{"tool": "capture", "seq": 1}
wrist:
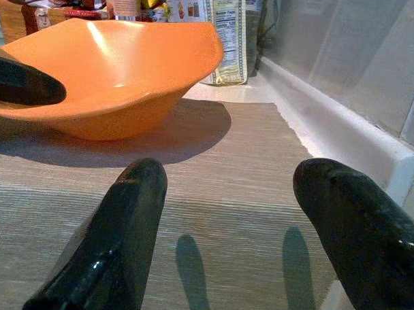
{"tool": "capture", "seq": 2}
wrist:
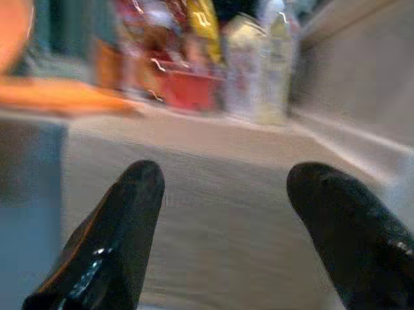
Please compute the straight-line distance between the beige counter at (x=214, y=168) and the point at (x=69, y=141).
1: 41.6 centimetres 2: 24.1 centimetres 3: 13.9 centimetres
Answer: 3
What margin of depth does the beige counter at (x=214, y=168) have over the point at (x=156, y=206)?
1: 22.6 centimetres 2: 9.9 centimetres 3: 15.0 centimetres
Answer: 3
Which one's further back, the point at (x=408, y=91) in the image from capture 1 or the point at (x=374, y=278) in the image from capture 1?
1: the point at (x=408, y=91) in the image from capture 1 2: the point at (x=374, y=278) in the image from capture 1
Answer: 1
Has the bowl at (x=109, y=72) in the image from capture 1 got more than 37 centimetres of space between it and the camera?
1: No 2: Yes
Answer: 1
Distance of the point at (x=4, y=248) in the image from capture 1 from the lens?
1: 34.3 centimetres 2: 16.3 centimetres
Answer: 2
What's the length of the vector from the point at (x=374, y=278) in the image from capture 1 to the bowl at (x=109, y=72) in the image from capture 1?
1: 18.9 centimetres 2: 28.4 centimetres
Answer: 2
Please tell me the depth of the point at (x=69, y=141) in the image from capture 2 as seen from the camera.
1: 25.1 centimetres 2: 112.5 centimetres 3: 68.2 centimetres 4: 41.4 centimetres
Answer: 1
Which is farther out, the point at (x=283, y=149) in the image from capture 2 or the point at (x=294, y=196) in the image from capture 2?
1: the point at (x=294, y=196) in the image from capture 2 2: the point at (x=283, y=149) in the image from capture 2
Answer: 2
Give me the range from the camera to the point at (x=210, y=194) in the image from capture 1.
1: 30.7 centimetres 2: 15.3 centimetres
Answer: 2
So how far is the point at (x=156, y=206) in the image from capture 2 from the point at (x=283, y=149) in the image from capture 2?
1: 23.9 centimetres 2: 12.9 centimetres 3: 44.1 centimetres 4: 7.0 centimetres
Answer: 1
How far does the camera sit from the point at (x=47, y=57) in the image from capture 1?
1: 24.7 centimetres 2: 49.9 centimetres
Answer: 1
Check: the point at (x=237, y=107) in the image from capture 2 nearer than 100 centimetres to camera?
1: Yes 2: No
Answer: 1
